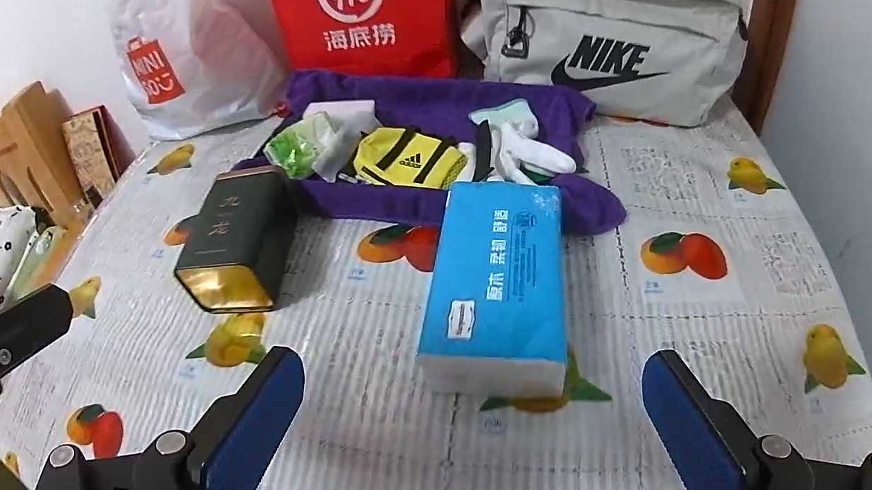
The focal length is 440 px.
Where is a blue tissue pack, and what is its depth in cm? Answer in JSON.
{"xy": [494, 336], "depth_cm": 25.0}
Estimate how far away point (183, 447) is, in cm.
6.3
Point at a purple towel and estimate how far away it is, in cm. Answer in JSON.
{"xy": [438, 108], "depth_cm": 52.5}
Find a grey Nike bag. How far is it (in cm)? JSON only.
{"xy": [597, 28], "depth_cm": 45.3}
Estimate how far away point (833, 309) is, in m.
0.298
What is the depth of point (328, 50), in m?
0.523
